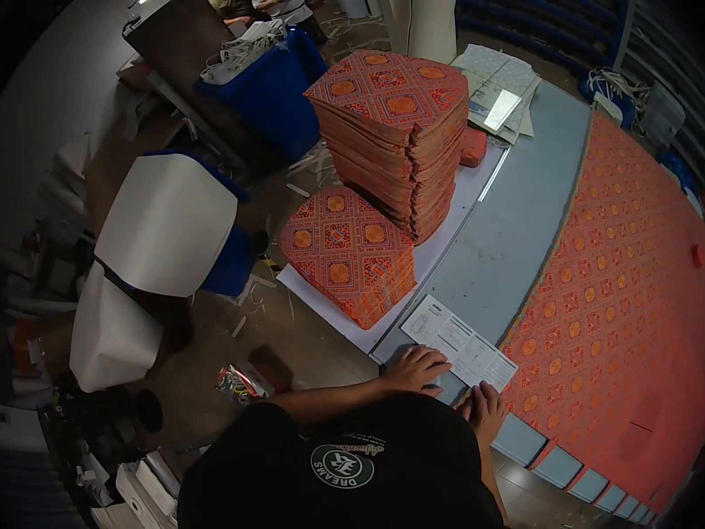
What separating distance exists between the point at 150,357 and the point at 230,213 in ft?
3.788

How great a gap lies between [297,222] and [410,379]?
15.06 inches

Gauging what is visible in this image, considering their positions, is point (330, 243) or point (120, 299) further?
point (120, 299)

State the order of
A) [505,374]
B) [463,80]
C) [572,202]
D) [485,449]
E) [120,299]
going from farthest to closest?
[120,299], [572,202], [505,374], [485,449], [463,80]

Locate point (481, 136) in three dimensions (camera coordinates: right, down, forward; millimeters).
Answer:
(369, -357, 639)

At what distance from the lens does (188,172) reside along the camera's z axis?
1.024 metres

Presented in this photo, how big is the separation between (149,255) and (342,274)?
0.986 metres

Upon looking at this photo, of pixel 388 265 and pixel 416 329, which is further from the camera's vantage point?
pixel 416 329

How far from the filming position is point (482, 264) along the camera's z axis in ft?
1.925

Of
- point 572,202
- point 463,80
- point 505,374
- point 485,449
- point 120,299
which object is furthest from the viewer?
point 120,299

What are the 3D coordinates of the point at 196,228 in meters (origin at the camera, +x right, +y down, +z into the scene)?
(-0.695, -0.161, 1.064)

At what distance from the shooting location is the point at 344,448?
0.267 metres

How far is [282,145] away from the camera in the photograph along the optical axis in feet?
6.089

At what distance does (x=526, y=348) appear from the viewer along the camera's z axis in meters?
0.495

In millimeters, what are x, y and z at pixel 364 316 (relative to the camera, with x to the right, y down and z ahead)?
(22, 97, 501)

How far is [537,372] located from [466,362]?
18.2cm

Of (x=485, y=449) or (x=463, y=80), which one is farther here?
(x=485, y=449)

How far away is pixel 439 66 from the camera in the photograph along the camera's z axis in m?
0.321

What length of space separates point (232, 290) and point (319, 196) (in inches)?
57.95

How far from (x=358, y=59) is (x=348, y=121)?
0.137 m

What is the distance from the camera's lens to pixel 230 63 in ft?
3.849

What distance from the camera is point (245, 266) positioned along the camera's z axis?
1.783m

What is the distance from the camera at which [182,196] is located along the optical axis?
101.3 centimetres
